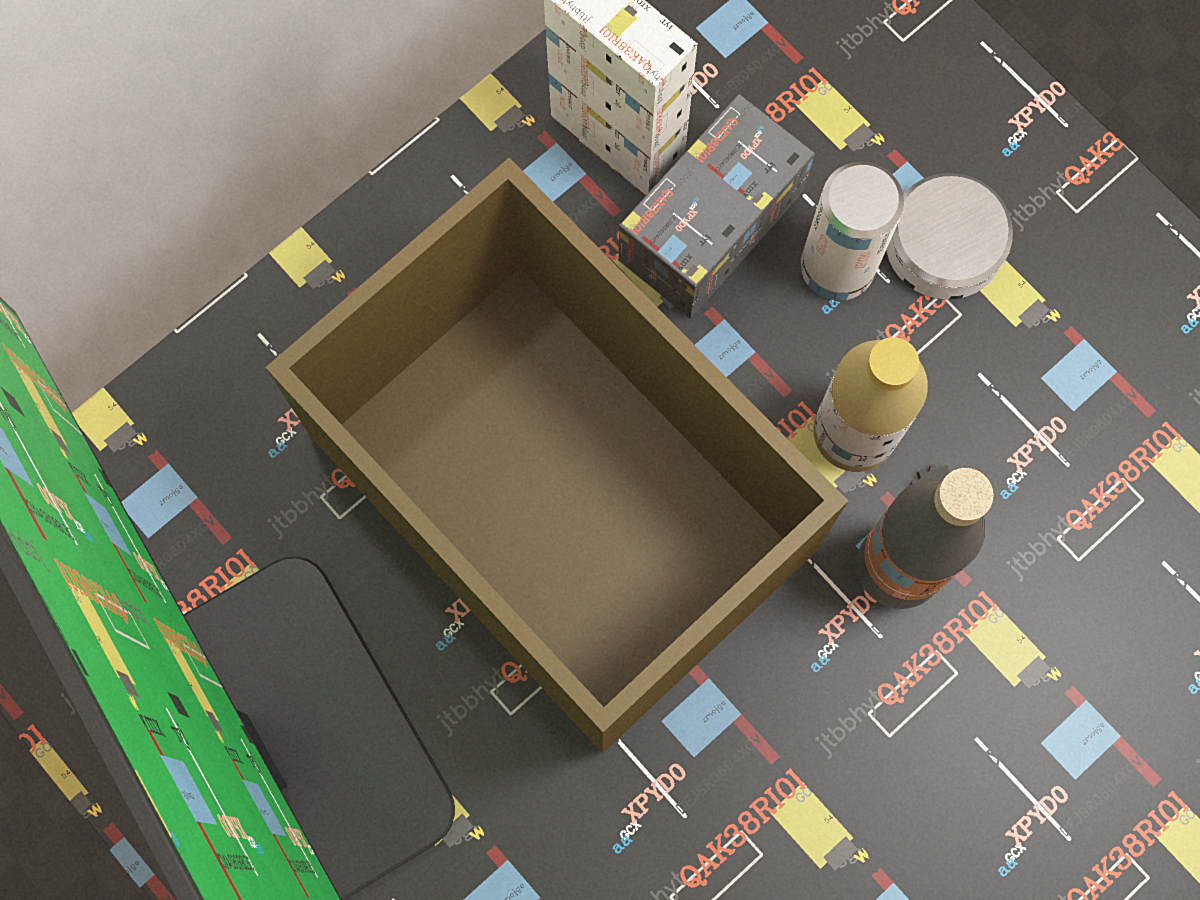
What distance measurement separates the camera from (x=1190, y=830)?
1190mm

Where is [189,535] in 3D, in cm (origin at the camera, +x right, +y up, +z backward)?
(-28.3, -5.9, -123.8)

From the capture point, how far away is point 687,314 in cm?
127.0

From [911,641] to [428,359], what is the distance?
0.387m

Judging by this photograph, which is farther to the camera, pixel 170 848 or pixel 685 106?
pixel 685 106

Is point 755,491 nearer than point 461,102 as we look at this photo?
Yes

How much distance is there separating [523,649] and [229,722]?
176mm

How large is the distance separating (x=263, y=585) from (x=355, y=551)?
0.066 m

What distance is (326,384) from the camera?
1164 millimetres

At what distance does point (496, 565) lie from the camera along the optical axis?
123.0 centimetres

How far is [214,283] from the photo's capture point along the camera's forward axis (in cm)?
183.5

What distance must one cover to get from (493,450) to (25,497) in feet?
1.560

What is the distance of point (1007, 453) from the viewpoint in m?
1.251

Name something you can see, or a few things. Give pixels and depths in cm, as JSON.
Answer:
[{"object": "bottle", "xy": [925, 538], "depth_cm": 106.5}, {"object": "box", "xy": [621, 83], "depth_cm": 115.3}]

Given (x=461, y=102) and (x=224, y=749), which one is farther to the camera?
(x=461, y=102)

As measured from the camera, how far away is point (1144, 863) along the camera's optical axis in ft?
3.889

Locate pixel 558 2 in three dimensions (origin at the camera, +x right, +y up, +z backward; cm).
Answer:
(-2.6, 28.1, -112.7)

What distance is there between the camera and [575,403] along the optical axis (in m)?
1.257
